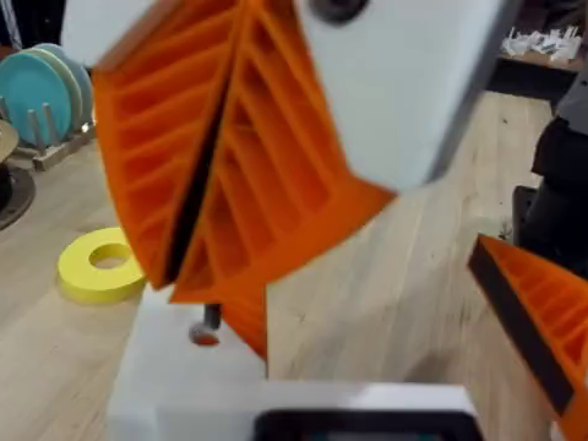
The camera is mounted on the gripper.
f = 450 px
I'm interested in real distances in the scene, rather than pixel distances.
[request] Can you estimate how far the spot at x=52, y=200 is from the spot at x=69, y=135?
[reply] Approximately 127 mm
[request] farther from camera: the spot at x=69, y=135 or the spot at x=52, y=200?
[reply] The spot at x=69, y=135
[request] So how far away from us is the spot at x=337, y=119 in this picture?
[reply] Approximately 88 mm
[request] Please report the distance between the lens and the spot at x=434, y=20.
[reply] Approximately 75 mm
